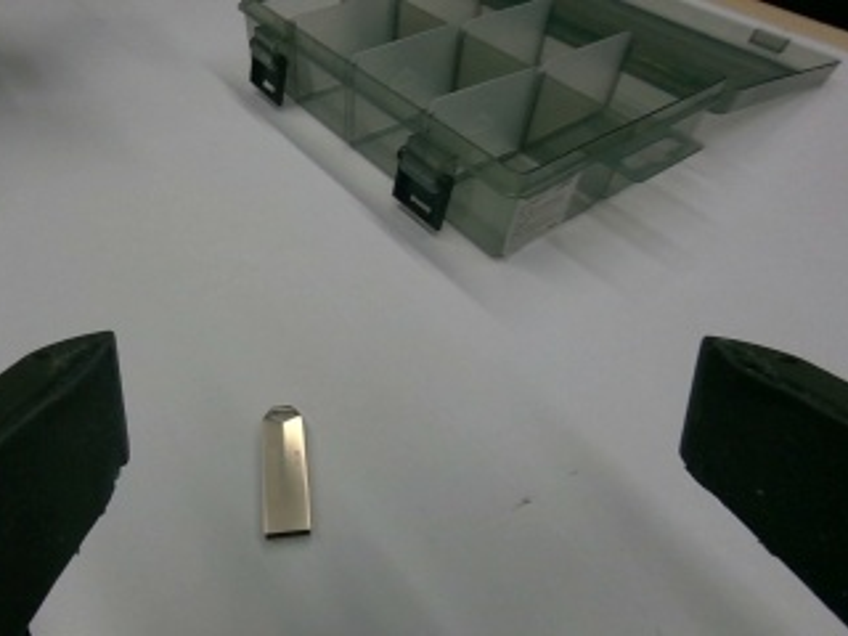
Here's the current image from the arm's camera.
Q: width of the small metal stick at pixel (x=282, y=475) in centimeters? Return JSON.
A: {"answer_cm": 1.3}
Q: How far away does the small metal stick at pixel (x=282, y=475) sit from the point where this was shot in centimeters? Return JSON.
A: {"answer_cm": 16.2}
